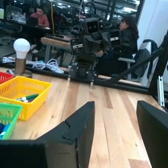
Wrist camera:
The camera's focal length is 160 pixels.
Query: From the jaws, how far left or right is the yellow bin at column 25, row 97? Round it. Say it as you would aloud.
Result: Left: nine inches
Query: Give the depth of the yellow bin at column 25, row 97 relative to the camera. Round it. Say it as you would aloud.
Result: Eighteen inches
